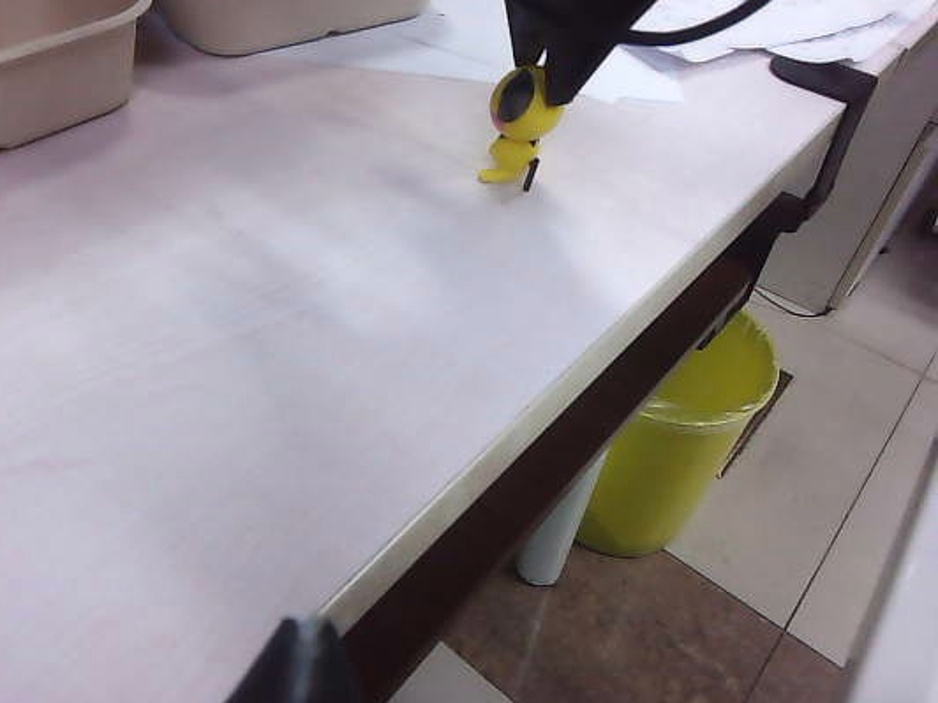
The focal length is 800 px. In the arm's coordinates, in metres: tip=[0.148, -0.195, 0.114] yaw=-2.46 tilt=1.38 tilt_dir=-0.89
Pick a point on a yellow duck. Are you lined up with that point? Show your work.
Yellow duck: pixel (524, 117)
Going straight down, the gripper lands: below the picture
Gap right in the picture ~ 0.061 m
Gap up in the picture ~ 0.249 m
Picture right, in the arm's axes = (cos(yaw), sin(yaw)) = (cos(-2.46), sin(-2.46)) = (-0.777, -0.630)
Picture up, in the arm's axes = (-sin(yaw), cos(yaw)) = (0.630, -0.777)
Move = gap right * picture right + gap up * picture up = 0.061 * (-0.777, -0.630) + 0.249 * (0.630, -0.777) = (0.109, -0.232) m
New position = tip + move = (0.148, -0.195) + (0.109, -0.232) = (0.257, -0.427) m
Length of the move = sqrt(0.109**2 + (-0.232)**2) = 0.256 m
Lined up (within 0.02 m)? 0.256 >= 0.02, so no
